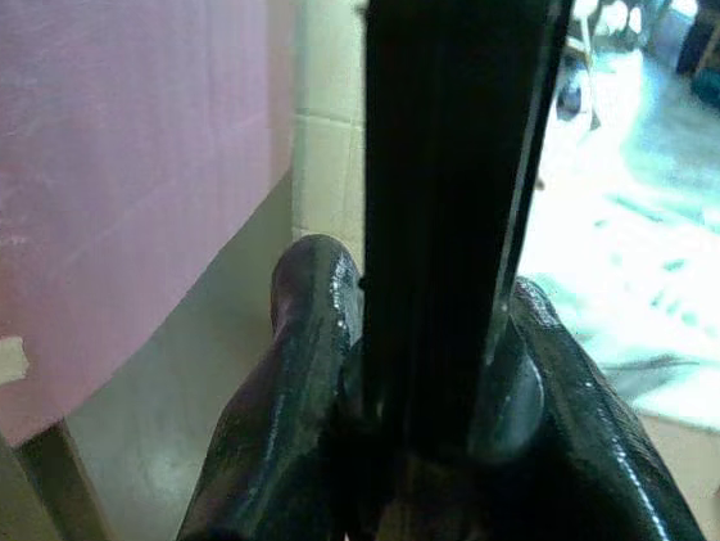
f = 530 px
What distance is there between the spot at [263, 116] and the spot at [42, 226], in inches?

14.8

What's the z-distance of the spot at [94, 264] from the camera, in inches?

15.4

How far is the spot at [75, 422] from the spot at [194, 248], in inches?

7.9

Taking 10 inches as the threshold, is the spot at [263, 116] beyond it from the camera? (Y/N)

Y

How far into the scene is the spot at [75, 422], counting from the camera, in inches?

16.4

